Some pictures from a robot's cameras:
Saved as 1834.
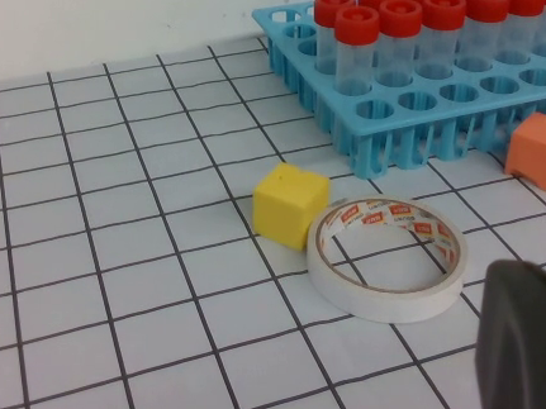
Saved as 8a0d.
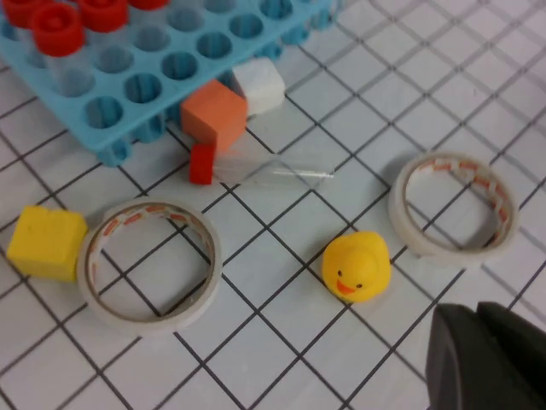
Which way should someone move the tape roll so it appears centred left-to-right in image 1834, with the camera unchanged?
left
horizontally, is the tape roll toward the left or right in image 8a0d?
left
